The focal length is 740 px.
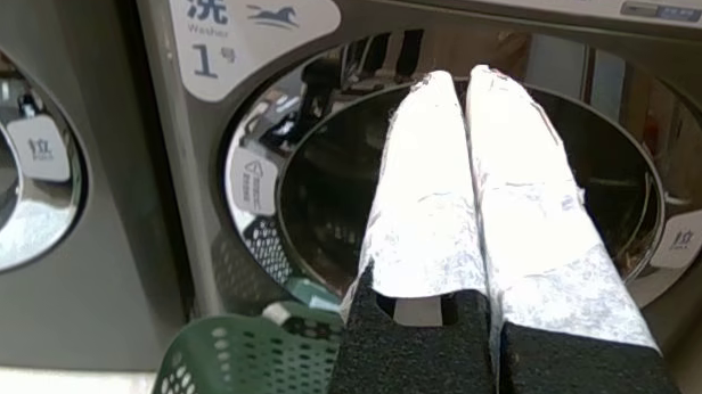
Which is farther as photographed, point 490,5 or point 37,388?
point 37,388

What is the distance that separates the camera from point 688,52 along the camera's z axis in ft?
1.95

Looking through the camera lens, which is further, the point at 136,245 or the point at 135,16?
the point at 136,245

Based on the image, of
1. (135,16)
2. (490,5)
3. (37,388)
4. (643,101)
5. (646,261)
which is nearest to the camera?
(490,5)

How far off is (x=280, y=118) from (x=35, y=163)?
1.053ft

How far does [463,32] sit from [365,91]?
4.62 inches

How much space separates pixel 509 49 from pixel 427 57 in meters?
0.07

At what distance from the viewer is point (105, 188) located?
0.90m

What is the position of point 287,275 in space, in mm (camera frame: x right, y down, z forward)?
(-77, 93, 938)

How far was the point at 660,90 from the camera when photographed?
25.06 inches

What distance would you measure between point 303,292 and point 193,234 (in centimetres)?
15.5

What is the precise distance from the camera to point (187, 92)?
72.4cm

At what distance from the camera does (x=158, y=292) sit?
1.10 meters

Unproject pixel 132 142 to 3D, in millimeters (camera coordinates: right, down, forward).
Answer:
(-246, -64, 857)

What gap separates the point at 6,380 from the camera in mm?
1282

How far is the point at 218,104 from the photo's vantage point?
2.385 feet

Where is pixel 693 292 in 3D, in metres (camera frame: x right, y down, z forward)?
(0.421, 0.116, 0.900)

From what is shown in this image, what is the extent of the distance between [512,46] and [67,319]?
83.0 centimetres

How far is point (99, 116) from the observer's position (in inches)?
31.88

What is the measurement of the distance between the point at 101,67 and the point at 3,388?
2.437 ft

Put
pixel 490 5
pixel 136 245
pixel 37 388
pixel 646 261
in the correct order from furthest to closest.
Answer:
pixel 37 388 → pixel 136 245 → pixel 646 261 → pixel 490 5

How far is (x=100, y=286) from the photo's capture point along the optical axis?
1.07 metres

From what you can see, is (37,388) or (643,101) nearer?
(643,101)
